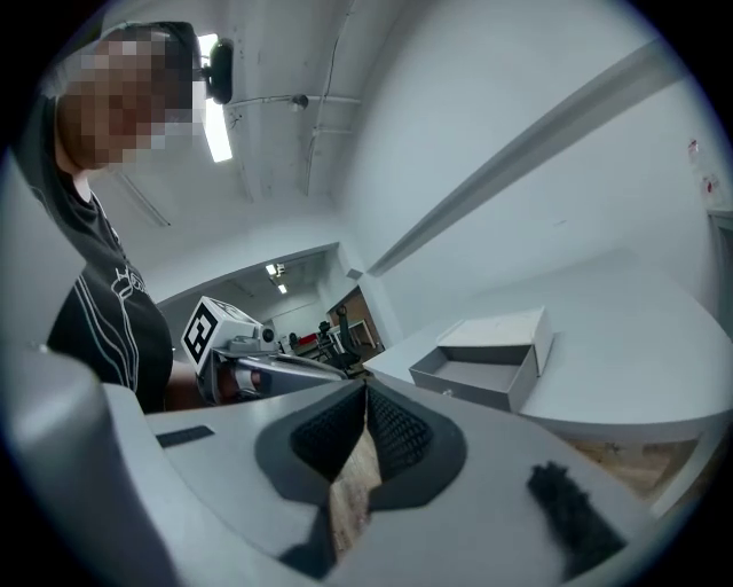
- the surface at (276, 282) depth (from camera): 4.5m
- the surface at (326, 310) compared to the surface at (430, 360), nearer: the surface at (430, 360)
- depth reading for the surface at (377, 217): 1.8m
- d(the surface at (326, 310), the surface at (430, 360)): 5.1m
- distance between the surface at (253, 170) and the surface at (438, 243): 2.3m
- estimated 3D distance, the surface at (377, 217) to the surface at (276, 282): 3.8m
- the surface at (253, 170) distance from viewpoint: 1.6m
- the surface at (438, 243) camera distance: 1.4m
